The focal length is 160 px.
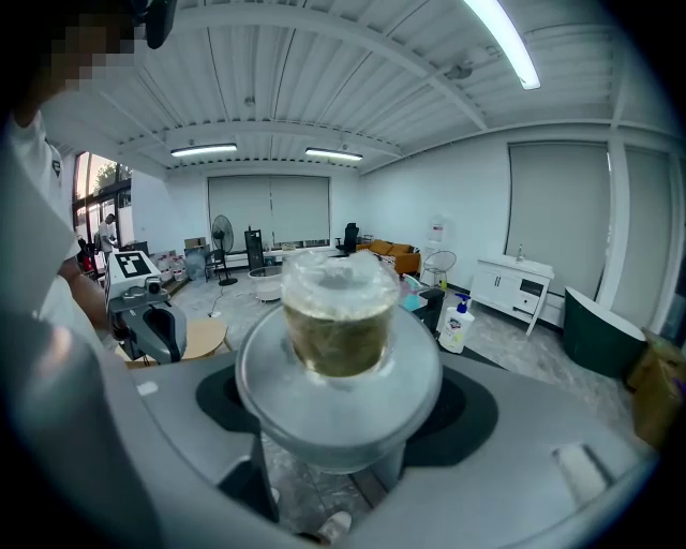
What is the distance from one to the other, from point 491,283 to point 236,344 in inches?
128.44

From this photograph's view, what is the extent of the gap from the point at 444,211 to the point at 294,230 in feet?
13.316

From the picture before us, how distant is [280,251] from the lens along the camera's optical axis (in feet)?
15.219

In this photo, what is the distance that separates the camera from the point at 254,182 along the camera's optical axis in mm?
3919

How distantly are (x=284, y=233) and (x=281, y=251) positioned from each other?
579mm

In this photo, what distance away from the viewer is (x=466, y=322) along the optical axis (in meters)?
0.421

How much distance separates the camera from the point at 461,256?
8.451ft

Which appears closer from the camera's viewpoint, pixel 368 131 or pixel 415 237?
pixel 368 131

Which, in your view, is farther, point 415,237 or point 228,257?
point 228,257

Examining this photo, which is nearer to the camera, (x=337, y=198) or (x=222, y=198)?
(x=222, y=198)

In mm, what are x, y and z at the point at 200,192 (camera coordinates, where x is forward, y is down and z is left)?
(3261, -2109, 3860)

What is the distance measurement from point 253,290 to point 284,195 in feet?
9.837

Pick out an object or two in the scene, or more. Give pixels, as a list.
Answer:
- bottle (337,321)

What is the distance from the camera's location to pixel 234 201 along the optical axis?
3826 mm

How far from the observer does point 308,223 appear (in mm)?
4939

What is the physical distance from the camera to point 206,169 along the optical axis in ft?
10.280

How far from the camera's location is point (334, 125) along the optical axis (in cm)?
232.8

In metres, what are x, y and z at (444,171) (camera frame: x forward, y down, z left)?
(2.565, -1.941, -1.950)
